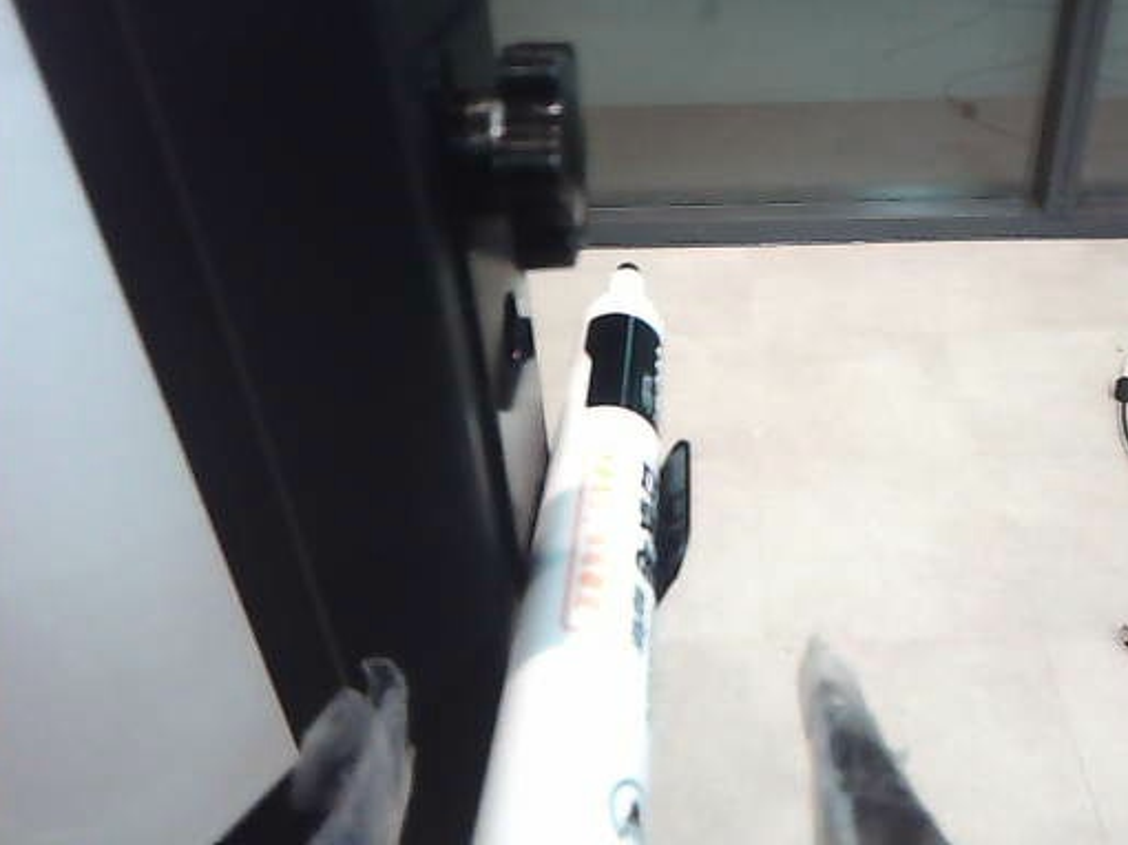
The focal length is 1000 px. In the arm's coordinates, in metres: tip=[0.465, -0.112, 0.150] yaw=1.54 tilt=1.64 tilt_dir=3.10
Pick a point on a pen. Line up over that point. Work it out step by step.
Pen: pixel (593, 534)
Where the gripper would land: (606, 705)
Gap right in the picture ≈ -0.004 m
Gap up in the picture ≈ 0.023 m
Picture right, in the arm's axes = (cos(yaw), sin(yaw)) = (cos(1.54), sin(1.54)) = (0.031, 1.000)
Picture up, in the arm's axes = (-sin(yaw), cos(yaw)) = (-1.000, 0.031)
Move = gap right × picture right + gap up × picture up = -0.004 × (0.031, 1.000) + 0.023 × (-1.000, 0.031) = (-0.023, -0.003) m
Target = tip + move = (0.465, -0.112) + (-0.023, -0.003) = (0.442, -0.115) m
Distance to move = √((-0.023)² + (-0.003)²) = 0.023 m
Lined up before moving (within 0.02 m)? 0.023 ≥ 0.02, so no
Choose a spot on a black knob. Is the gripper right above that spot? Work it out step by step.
Black knob: pixel (518, 151)
Where the gripper would land: (606, 705)
Gap right in the picture ≈ -0.008 m
Gap up in the picture ≈ 0.021 m
Picture right, in the arm's axes = (cos(yaw), sin(yaw)) = (cos(1.54), sin(1.54)) = (0.031, 1.000)
Picture up, in the arm's axes = (-sin(yaw), cos(yaw)) = (-1.000, 0.031)
Move = gap right × picture right + gap up × picture up = -0.008 × (0.031, 1.000) + 0.021 × (-1.000, 0.031) = (-0.021, -0.007) m
Target = tip + move = (0.465, -0.112) + (-0.021, -0.007) = (0.444, -0.119) m
Distance to move = √((-0.021)² + (-0.007)²) = 0.022 m
Lined up (within 0.02 m)? 0.022 ≥ 0.02, so no
